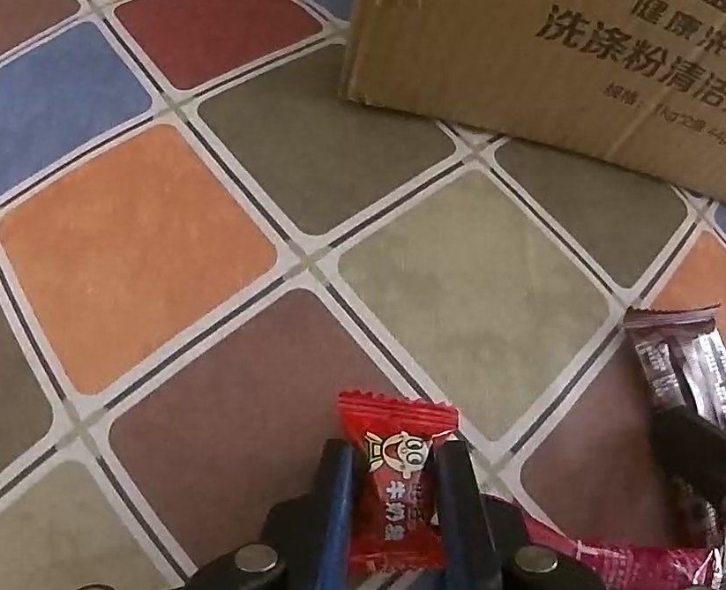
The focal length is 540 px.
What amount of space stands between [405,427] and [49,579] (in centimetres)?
9.6

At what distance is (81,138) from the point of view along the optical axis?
0.159 meters

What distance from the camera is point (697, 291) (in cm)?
17.6

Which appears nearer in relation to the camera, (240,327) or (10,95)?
(240,327)

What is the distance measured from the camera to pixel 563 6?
13.1 centimetres

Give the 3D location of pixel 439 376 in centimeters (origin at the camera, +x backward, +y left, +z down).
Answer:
(-14.3, -2.0, 2.2)

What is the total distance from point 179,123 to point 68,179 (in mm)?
41

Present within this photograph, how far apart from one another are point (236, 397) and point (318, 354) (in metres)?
0.024

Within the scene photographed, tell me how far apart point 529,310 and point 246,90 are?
0.397ft

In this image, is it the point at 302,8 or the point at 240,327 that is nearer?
the point at 240,327

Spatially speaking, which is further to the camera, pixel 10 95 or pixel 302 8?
pixel 302 8

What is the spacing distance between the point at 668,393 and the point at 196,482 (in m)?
0.138

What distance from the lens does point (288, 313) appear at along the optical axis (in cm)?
14.4

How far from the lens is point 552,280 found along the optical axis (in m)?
0.164

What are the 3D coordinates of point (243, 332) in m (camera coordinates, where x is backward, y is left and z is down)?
(-0.139, 0.031, 0.010)

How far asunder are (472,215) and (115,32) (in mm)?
159

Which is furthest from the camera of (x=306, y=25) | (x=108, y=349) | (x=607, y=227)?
(x=306, y=25)

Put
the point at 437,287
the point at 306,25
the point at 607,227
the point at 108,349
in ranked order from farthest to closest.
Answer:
1. the point at 306,25
2. the point at 607,227
3. the point at 437,287
4. the point at 108,349

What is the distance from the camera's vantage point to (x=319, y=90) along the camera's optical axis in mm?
185

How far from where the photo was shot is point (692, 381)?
147 millimetres

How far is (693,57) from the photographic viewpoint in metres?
0.136

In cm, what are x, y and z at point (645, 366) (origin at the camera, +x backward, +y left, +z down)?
(-15.3, -8.8, 2.2)

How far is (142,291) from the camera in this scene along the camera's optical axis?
5.49 inches
